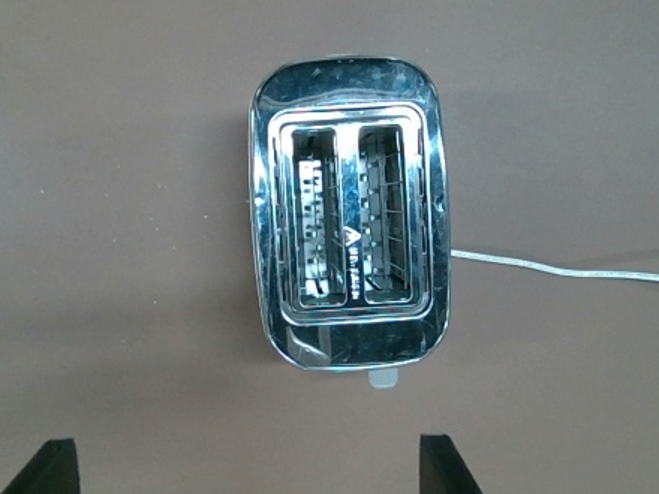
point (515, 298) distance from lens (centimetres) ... 65.5
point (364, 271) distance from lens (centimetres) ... 46.0
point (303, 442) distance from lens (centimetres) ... 65.4
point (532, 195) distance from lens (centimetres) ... 64.6
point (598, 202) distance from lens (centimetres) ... 65.1
